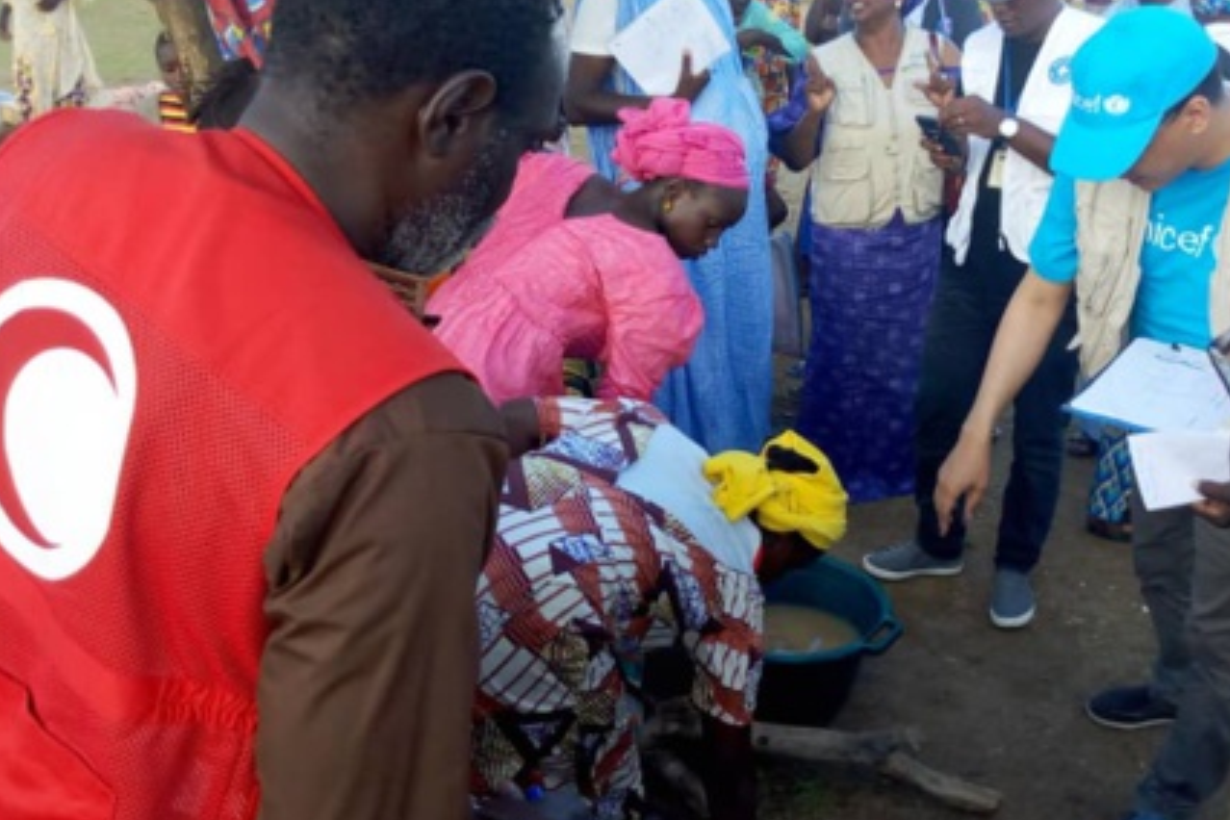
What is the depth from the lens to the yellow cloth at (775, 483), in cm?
256.6
